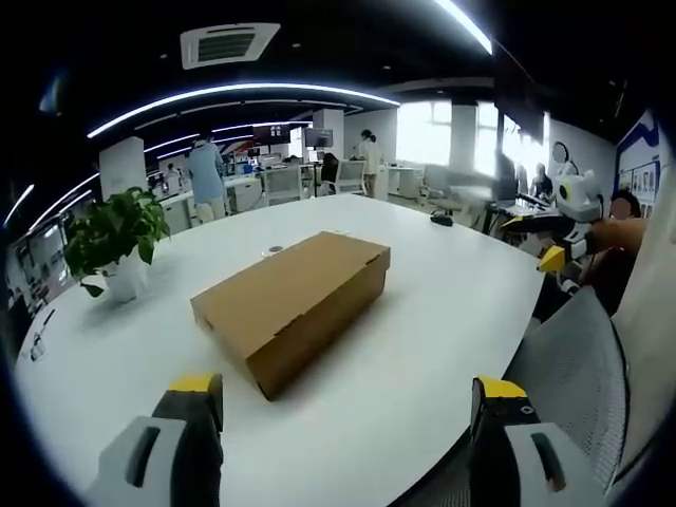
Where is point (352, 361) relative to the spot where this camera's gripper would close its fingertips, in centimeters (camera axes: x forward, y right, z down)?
(16.6, 0.8, 6.8)

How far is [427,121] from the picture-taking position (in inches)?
157.09

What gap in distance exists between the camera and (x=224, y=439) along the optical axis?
6.85 inches

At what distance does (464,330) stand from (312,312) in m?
0.254

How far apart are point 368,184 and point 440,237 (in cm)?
325.1

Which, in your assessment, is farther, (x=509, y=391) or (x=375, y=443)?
(x=375, y=443)

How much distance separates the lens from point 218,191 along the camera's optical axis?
2.149m

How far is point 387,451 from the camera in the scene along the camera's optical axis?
0.178m

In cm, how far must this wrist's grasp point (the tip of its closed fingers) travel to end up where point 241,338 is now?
13.2

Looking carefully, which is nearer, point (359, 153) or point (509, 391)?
point (509, 391)

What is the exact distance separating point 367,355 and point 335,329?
0.059 meters

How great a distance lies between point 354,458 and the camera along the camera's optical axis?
17.2cm

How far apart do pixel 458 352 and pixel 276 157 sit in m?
3.593

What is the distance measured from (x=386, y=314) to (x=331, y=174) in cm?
308.3

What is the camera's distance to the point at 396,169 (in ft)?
13.599

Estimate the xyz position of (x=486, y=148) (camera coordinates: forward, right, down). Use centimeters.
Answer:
(328.7, 277.6, -255.5)

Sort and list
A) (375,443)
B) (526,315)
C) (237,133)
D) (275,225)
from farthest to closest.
(237,133) → (275,225) → (526,315) → (375,443)

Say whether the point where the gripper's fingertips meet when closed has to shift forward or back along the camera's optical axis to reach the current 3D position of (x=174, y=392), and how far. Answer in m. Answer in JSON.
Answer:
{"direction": "back", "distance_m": 0.059}

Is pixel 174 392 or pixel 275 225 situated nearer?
pixel 174 392

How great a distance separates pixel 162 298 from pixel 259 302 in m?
0.377

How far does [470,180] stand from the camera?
3372mm

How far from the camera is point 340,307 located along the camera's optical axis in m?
0.305

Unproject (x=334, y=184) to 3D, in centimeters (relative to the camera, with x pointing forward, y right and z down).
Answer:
(296.0, -19.6, -129.1)

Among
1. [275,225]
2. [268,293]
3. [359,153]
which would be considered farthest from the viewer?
[359,153]

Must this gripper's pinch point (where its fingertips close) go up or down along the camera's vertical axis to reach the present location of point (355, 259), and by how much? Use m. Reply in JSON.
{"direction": "up", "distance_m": 0.076}

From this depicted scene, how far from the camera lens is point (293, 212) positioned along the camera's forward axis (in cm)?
95.1

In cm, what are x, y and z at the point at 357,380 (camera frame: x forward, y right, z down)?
(26.2, 1.2, 13.4)
